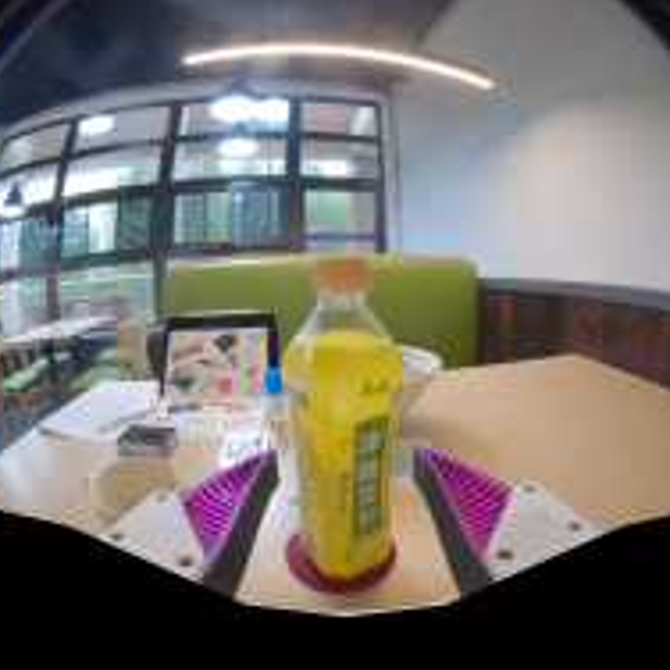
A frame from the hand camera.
The distance from the camera to the surface at (133, 240) is 2.49 metres.
The distance from the camera to the surface at (493, 229) is 1.55 metres.
The distance from the camera to the surface at (101, 361) is 1.96 metres.
The distance from the camera to the surface at (465, 233) is 1.85 metres.
The distance from the camera to the surface at (236, 297) is 1.17 metres.
